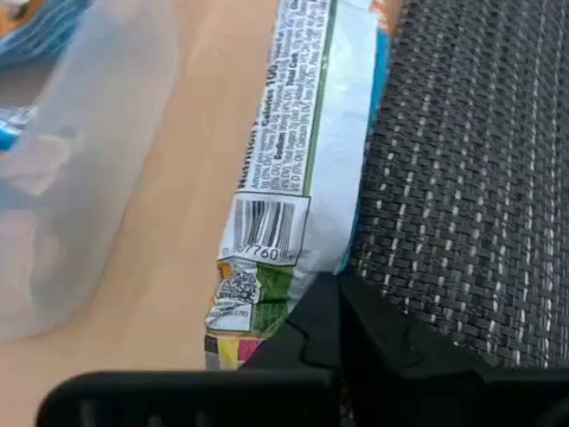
Prompt: Does the point at [199, 244] fall at a range of less than 5 cm from the camera?
Response: No

Prompt: Does the point at [229, 330] fall at a range of less than 20 cm from the camera?
Response: Yes

Prompt: Does the grey mat seen at [484, 190] fall at a range of less than 5.2 cm from the camera?
Response: No

Prompt: Does the point at [460, 248] fall at a range of less than 8 cm from the camera?
Response: No

Prompt: Does the point at [429, 260] fall at a range of less than 20 cm from the camera?
Response: Yes

Prompt: Does the point at [96, 254] fall at a range of less than 6 cm from the camera?
Response: No

Prompt: depth from camera for the point at [160, 336]
A rough figure will do.
Response: 10 cm

Prompt: Work out how far the point at [253, 233] is from the camera's viewpoint. A rough figure will do.
Response: 9 cm

